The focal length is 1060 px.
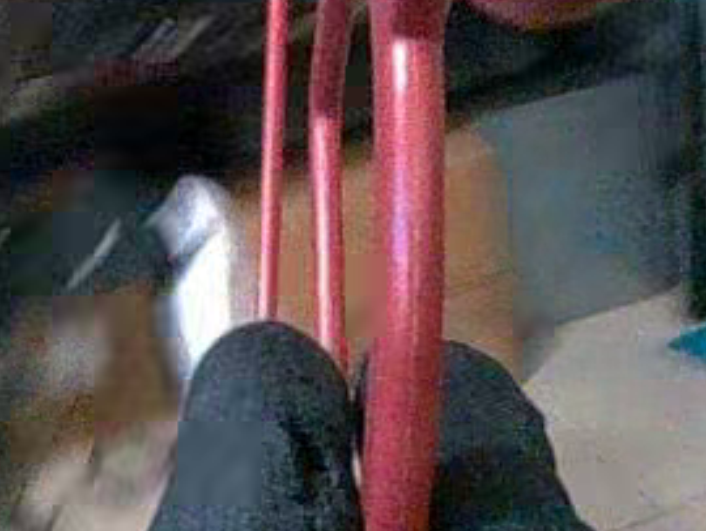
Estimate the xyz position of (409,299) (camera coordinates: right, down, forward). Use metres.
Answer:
(0.003, 0.002, 0.065)

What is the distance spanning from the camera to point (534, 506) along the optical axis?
68 millimetres

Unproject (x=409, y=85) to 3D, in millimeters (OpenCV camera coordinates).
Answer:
(3, -11, 68)

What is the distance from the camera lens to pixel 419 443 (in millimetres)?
66

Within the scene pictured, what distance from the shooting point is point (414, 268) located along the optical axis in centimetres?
6.6

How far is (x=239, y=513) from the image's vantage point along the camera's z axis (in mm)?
64

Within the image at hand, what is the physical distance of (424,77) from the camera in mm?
68

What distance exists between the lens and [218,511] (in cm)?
6.5

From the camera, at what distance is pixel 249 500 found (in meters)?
0.065

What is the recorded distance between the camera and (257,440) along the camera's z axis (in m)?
0.070

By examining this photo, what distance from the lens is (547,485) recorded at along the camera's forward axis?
2.81 inches
